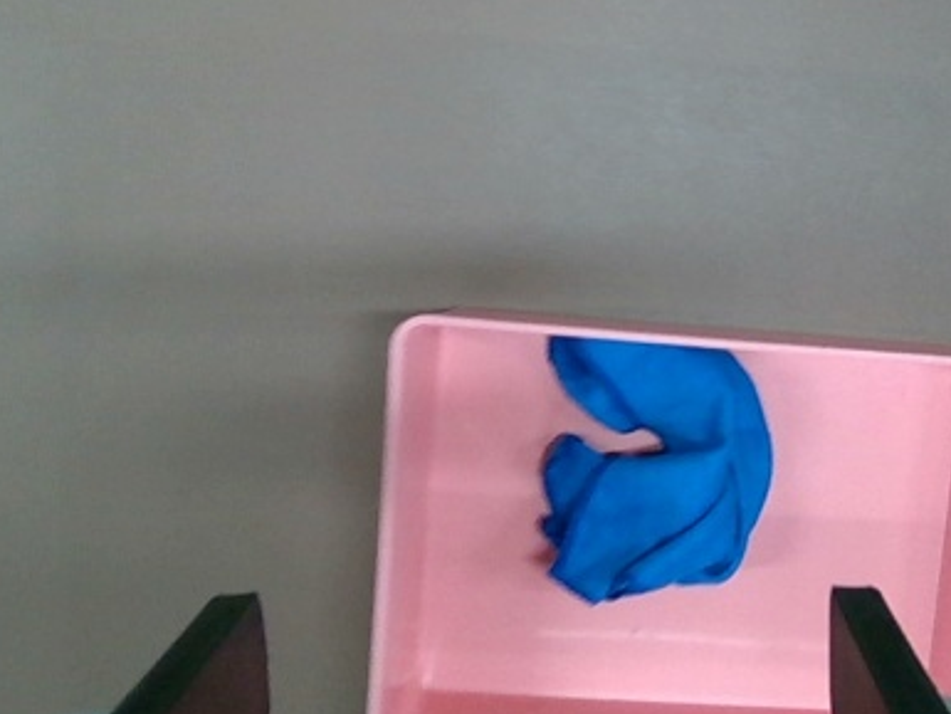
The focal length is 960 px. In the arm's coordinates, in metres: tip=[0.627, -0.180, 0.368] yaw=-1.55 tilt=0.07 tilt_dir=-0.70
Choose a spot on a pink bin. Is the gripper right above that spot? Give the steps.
Pink bin: at (668, 710)
Going straight down, the gripper lands at: (555, 329)
Gap right in the image ≈ 0.061 m
Gap up in the image ≈ -0.228 m
Image right, in the arm's axes = (cos(yaw), sin(yaw)) = (cos(-1.55), sin(-1.55)) = (0.021, -1.000)
Image up, in the arm's axes = (-sin(yaw), cos(yaw)) = (1.000, 0.021)
Move = gap right × image right + gap up × image up = 0.061 × (0.021, -1.000) + (-0.228) × (1.000, 0.021) = (-0.227, -0.066) m
Goal = tip + move = (0.627, -0.180) + (-0.227, -0.066) = (0.400, -0.246) m
Length of the move = √((-0.227)² + (-0.066)²) = 0.236 m
Lined up (within 0.02 m)? 0.236 ≥ 0.02, so no
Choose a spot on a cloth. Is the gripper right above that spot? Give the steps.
Cloth: at (640, 520)
Going straight down, the gripper lands at: (555, 329)
Gap right in the image ≈ 0.044 m
Gap up in the image ≈ -0.101 m
Image right, in the arm's axes = (cos(yaw), sin(yaw)) = (cos(-1.55), sin(-1.55)) = (0.021, -1.000)
Image up, in the arm's axes = (-sin(yaw), cos(yaw)) = (1.000, 0.021)
Move = gap right × image right + gap up × image up = 0.044 × (0.021, -1.000) + (-0.101) × (1.000, 0.021) = (-0.100, -0.046) m
Goal = tip + move = (0.627, -0.180) + (-0.100, -0.046) = (0.527, -0.226) m
Length of the move = √((-0.100)² + (-0.046)²) = 0.110 m
Lined up (within 0.02 m)? 0.110 ≥ 0.02, so no
